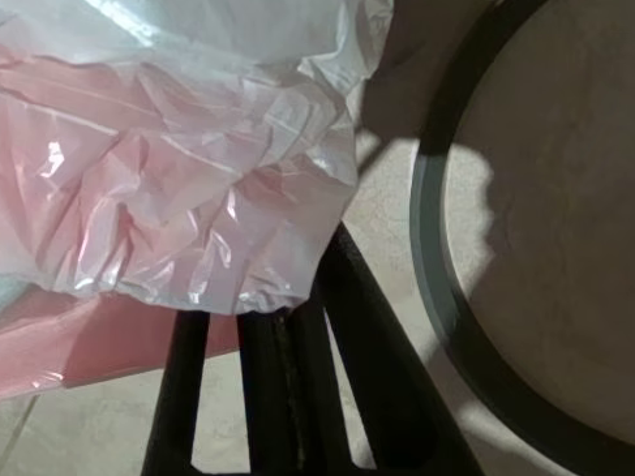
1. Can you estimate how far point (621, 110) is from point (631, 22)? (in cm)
Best guess: 3.4 centimeters.
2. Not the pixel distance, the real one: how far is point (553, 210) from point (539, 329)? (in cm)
Estimated: 5.5 centimeters.
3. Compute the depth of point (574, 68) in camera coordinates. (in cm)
Roughly 35.1 centimeters from the viewpoint.
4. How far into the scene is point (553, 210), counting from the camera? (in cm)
37.1 centimeters or so.
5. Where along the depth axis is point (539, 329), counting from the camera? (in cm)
38.9 centimeters or so.
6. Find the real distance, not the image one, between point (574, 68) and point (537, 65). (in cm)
My estimate is 1.4 centimeters.
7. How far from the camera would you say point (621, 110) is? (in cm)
Point (621, 110) sits about 35.2 centimeters away.
